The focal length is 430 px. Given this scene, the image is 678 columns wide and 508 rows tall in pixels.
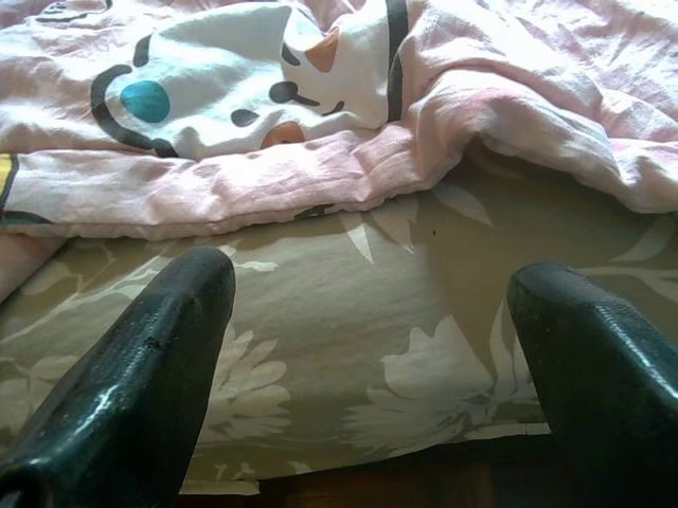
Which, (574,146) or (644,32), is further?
(644,32)

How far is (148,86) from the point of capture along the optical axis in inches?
9.78

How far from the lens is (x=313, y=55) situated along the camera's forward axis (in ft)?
0.828

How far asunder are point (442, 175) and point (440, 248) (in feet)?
0.121

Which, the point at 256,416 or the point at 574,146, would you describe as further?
the point at 256,416

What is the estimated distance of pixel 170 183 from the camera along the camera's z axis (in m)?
0.238

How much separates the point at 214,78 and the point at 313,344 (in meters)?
0.175

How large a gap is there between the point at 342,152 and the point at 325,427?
6.14 inches

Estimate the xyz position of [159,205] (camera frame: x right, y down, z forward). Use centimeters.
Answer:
(-10.0, -2.7, 23.4)

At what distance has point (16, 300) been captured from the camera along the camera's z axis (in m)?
0.237

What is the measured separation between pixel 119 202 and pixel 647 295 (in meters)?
0.272

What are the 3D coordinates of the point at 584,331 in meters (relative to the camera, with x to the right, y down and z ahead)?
(0.040, 0.013, 0.070)

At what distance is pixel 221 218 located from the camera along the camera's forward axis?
9.07 inches

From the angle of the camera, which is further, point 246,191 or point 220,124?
point 220,124

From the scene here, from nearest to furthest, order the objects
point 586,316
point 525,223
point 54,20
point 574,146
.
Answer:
1. point 586,316
2. point 574,146
3. point 525,223
4. point 54,20

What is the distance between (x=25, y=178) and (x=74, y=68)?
0.257 feet

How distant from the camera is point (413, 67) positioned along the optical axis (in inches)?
8.26

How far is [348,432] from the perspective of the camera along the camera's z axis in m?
0.254

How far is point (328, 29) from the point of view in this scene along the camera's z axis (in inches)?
11.88

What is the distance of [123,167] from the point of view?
0.774 feet

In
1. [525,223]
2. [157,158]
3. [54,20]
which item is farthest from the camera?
[54,20]

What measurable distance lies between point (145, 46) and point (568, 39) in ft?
0.833

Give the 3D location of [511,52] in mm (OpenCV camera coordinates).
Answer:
(83, -99, 208)
